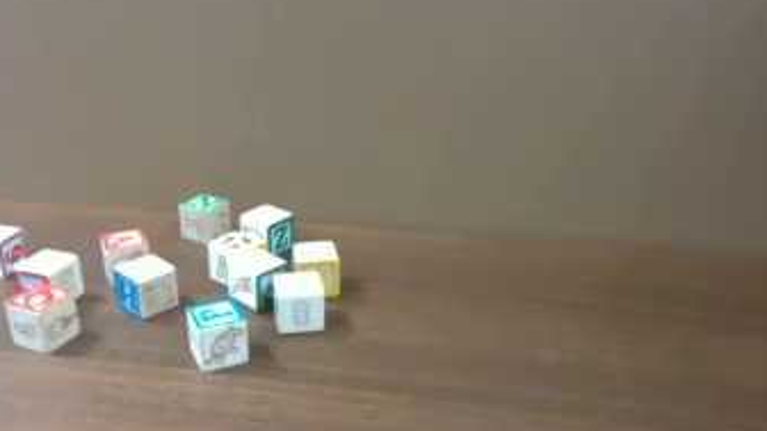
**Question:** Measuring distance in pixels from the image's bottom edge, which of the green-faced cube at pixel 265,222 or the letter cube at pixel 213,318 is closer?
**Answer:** the letter cube

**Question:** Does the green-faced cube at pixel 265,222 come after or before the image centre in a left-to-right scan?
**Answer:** before

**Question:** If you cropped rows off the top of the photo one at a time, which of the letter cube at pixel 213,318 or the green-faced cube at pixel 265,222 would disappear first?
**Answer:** the green-faced cube

